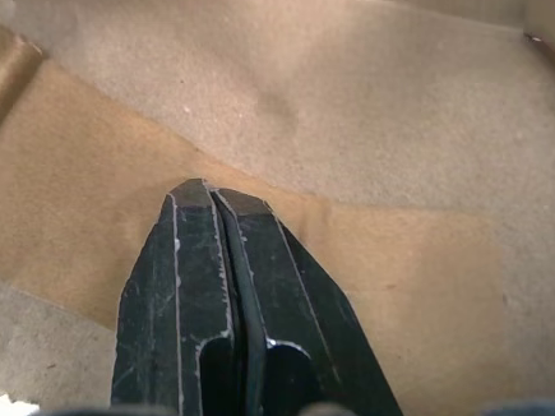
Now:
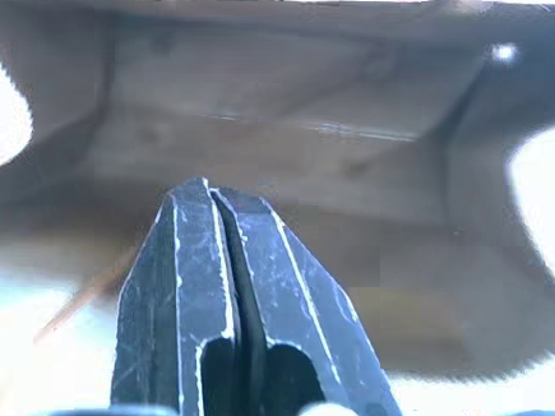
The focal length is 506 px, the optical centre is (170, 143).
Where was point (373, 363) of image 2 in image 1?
on the gripper
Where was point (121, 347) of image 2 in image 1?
on the gripper
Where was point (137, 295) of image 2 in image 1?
on the gripper
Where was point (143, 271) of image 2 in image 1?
on the gripper
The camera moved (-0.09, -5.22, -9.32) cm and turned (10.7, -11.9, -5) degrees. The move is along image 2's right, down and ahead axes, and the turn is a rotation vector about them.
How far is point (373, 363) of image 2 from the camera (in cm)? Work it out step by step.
In image 1: it moves with the camera, so can't triangulate
Depth ≈ 5.9 cm
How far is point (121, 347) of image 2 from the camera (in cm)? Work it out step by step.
In image 1: it moves with the camera, so can't triangulate
Depth ≈ 6.2 cm
